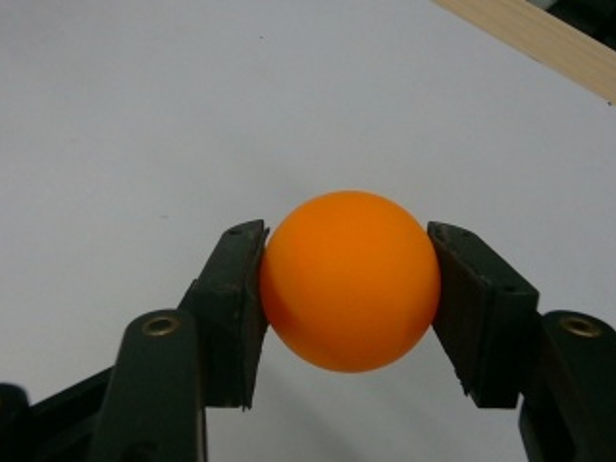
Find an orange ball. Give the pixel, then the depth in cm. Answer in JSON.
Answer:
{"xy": [347, 280], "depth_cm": 7.3}

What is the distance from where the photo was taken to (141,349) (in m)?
0.06

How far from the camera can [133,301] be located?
17.7 cm

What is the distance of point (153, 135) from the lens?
216 mm

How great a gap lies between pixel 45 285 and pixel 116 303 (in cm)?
3.1

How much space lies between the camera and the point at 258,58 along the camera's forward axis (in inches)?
9.74

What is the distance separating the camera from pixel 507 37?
0.991ft

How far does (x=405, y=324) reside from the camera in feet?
0.25

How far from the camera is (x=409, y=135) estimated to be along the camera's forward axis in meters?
0.23

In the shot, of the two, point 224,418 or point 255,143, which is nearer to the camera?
point 224,418

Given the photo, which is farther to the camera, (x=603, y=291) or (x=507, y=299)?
(x=603, y=291)

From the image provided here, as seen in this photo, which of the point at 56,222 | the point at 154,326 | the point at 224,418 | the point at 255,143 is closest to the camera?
the point at 154,326

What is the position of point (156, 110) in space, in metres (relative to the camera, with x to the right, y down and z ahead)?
(-0.081, -0.064, 0.224)

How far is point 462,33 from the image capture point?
273 millimetres

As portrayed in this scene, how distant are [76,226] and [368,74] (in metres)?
0.18

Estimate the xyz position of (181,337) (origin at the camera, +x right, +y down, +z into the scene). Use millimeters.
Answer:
(-19, 16, 64)

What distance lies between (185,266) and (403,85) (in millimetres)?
163

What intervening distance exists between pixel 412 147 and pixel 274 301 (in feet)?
0.56
